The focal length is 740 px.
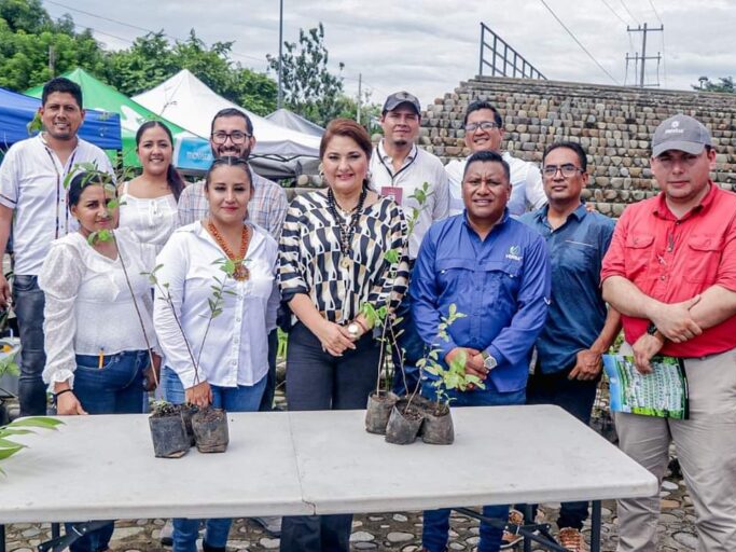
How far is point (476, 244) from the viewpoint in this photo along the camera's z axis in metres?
3.19

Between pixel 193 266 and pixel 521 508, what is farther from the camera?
pixel 521 508

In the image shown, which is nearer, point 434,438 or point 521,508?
point 434,438

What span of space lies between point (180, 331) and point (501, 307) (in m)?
1.31

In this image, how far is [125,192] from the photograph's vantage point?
3.64 metres

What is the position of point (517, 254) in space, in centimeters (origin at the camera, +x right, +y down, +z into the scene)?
(63, -9, 313)

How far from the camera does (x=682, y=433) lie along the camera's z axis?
283 centimetres

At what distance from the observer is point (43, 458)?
2340mm

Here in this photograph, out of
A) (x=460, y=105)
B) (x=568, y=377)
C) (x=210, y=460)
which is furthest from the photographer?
(x=460, y=105)

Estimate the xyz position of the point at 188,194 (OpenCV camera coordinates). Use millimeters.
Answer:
(-855, -387, 3525)

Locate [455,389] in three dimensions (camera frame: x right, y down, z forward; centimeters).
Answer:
(38, 49, 319)

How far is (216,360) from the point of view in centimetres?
295

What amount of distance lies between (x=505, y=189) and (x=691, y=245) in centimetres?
77

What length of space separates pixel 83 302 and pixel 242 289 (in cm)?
65

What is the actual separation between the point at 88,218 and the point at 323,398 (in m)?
1.21

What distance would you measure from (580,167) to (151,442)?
2.21m

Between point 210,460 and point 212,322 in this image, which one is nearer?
point 210,460

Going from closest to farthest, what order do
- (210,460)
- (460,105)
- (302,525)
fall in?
(210,460)
(302,525)
(460,105)

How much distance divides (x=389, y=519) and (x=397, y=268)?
57.5 inches

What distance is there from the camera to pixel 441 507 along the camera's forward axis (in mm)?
2132

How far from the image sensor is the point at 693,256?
109 inches

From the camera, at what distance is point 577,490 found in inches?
86.7

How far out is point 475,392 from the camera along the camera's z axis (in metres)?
3.18
